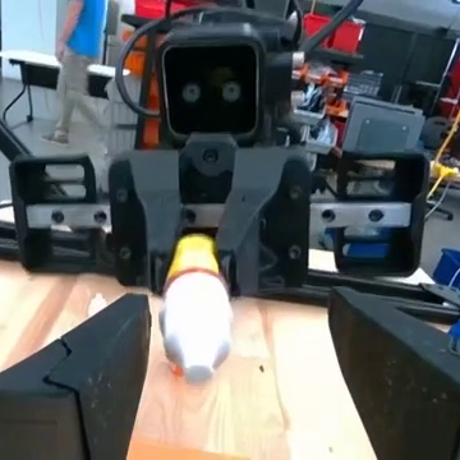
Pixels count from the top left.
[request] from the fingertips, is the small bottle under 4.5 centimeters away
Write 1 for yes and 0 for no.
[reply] 1
